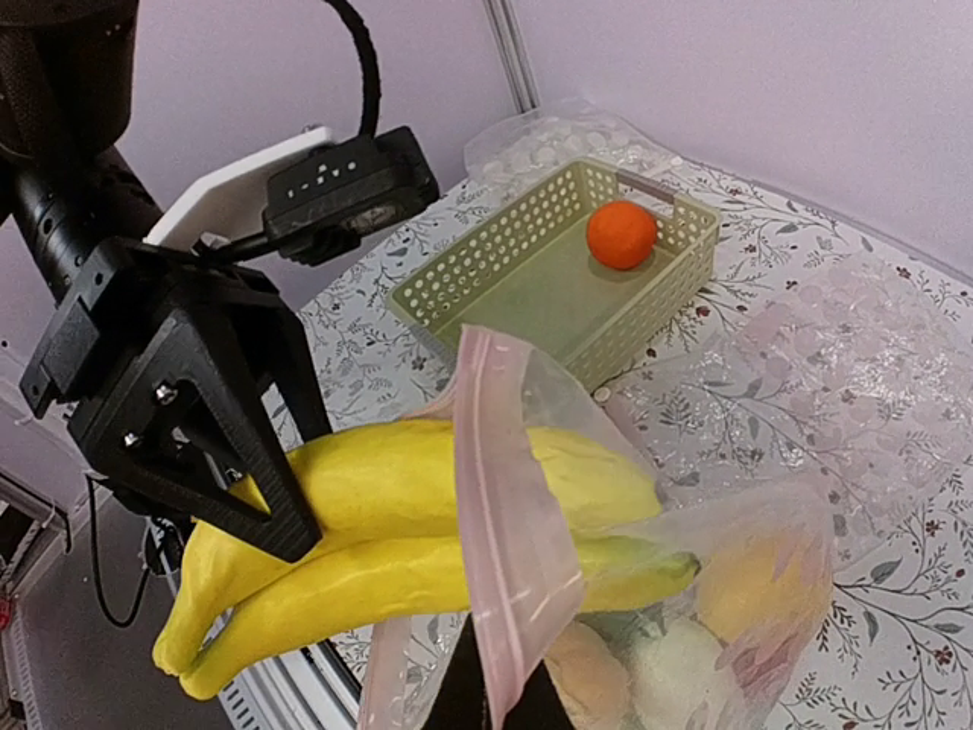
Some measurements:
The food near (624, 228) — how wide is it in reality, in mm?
about 73 mm
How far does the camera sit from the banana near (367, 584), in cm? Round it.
about 15 cm
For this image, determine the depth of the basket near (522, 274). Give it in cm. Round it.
about 60 cm
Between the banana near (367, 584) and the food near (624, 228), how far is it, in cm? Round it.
about 46 cm
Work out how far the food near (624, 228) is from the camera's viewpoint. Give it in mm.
about 514 mm
